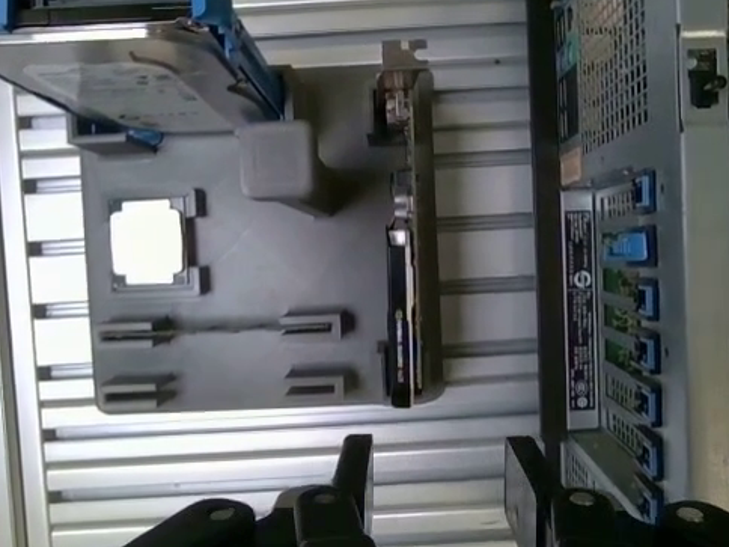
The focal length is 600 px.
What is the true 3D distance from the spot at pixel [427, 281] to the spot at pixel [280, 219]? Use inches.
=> Approximately 3.8in.
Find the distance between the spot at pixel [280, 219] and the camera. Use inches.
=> Approximately 14.4in.
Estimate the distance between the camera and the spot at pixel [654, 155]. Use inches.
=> Approximately 8.4in.
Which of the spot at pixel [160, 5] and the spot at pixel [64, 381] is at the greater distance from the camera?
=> The spot at pixel [64, 381].
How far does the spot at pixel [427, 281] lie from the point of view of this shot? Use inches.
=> Approximately 14.1in.
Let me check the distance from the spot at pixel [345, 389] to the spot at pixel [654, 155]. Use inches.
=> Approximately 8.6in.
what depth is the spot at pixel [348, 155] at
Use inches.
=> Approximately 14.3in.
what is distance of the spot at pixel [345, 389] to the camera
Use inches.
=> Approximately 14.1in.
